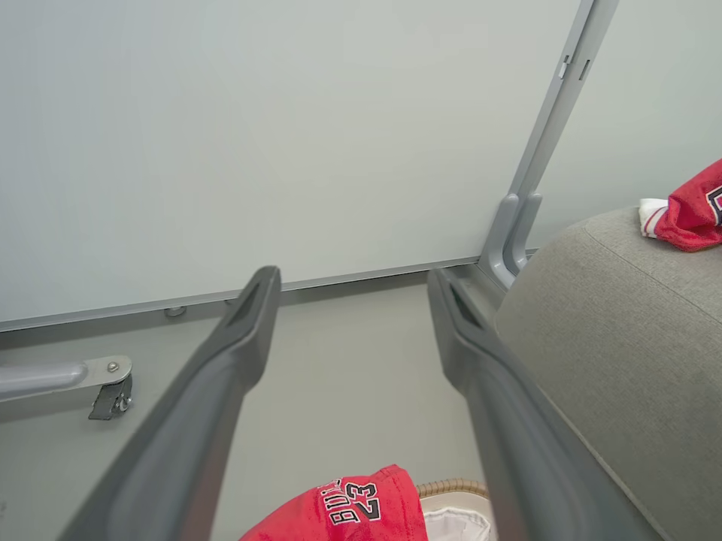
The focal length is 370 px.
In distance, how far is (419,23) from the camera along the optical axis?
1.612ft

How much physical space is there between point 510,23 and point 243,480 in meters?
0.765

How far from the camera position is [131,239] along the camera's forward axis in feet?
1.699

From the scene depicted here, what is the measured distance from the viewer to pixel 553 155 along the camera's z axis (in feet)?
2.467

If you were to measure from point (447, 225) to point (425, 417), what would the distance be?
37.3 cm

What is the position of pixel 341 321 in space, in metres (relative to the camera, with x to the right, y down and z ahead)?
(-0.038, 0.103, 0.737)

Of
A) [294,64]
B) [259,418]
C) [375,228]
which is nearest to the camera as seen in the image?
[294,64]

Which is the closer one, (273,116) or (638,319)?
(638,319)

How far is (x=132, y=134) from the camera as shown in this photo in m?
0.437

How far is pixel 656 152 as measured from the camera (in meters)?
0.874

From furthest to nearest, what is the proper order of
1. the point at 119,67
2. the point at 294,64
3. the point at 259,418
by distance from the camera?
the point at 259,418 → the point at 294,64 → the point at 119,67

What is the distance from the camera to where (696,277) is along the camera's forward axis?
1.298 ft

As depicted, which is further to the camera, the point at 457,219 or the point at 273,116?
the point at 457,219

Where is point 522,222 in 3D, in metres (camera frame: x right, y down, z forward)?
(0.358, -0.109, 0.823)

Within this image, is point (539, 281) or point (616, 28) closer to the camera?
point (539, 281)

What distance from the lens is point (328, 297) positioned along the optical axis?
2.591 ft

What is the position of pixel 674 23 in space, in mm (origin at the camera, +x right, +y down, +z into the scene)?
(586, -461, 655)

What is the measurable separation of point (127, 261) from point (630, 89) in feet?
3.206

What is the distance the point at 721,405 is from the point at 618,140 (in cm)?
65.2

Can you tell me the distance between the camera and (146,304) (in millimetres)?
599

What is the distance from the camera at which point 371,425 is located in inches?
22.65

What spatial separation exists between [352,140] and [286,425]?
1.476 ft

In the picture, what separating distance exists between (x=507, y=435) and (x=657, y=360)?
1.426 feet
